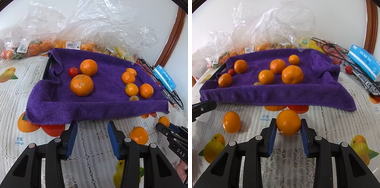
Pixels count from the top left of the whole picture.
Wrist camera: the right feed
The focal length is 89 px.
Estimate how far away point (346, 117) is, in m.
0.135
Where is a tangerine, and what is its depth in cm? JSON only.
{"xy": [288, 122], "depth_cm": 10.1}
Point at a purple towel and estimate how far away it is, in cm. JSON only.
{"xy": [275, 94], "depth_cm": 14.5}
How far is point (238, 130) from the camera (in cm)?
12.0
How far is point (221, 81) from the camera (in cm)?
18.0
